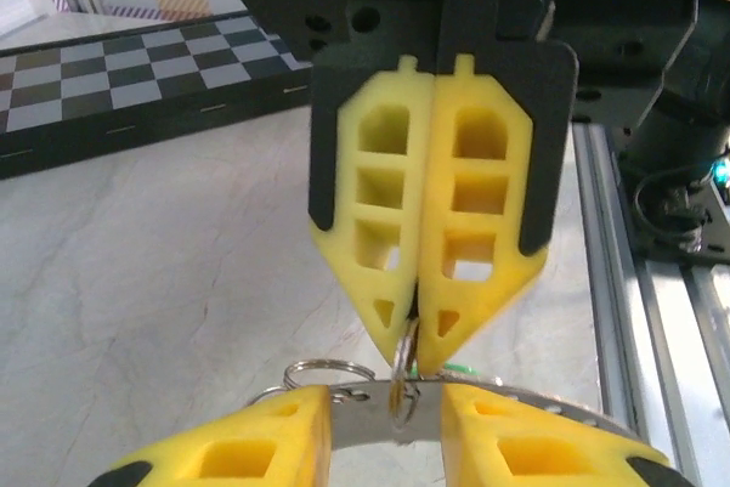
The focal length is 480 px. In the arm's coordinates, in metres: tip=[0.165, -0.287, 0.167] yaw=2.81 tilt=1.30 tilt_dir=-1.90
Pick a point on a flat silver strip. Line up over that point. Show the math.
Flat silver strip: at (365, 418)
Going straight down, the gripper lands at: (386, 434)
Offset right in the image ≈ -0.005 m
Offset up in the image ≈ 0.005 m
Image right, in the arm's axes = (cos(yaw), sin(yaw)) = (cos(2.81), sin(2.81)) = (-0.946, 0.326)
Image up, in the arm's axes = (-sin(yaw), cos(yaw)) = (-0.326, -0.946)
Move = offset right · image right + offset up · image up = -0.005 · (-0.946, 0.326) + 0.005 · (-0.326, -0.946) = (0.003, -0.006) m
Goal = tip + move = (0.165, -0.287) + (0.003, -0.006) = (0.168, -0.293) m
Distance to move = √(0.003² + (-0.006)²) = 0.007 m
Lined up before moving (within 0.02 m)? 0.007 < 0.02, so yes
